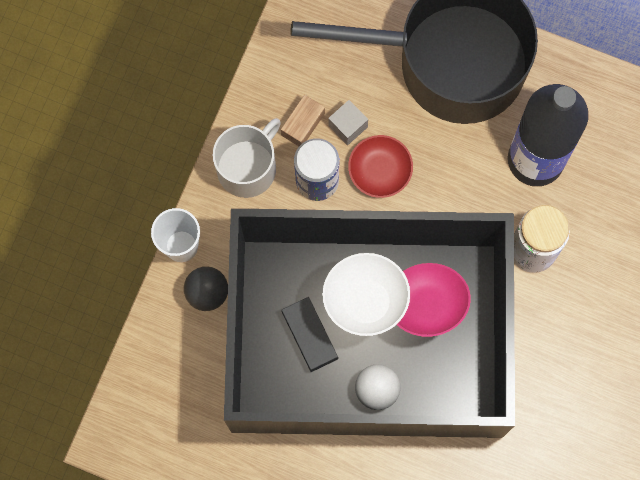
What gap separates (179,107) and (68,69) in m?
0.26

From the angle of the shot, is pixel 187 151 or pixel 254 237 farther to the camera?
pixel 187 151

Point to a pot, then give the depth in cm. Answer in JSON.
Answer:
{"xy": [455, 54], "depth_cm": 248.5}

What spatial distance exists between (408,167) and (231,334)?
41.1 centimetres

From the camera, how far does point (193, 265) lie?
241.9cm

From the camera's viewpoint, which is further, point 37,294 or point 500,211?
point 37,294

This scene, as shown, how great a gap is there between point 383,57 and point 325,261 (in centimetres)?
33.7

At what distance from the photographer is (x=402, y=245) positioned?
95.29 inches

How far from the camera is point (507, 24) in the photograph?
249.5 centimetres

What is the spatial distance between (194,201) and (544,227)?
0.54 meters

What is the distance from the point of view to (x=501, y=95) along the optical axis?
92.67 inches

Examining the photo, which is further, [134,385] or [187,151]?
[187,151]

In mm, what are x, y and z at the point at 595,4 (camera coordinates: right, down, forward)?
(448, -383, 2599)

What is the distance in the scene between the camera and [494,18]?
2497mm

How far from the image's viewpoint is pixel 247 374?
237.9 cm

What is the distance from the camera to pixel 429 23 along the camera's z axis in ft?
8.19

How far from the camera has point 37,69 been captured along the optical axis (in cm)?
347.3

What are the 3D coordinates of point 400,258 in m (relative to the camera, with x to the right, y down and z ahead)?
(0.122, 0.028, 2.416)

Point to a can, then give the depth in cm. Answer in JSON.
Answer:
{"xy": [316, 169], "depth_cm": 232.4}
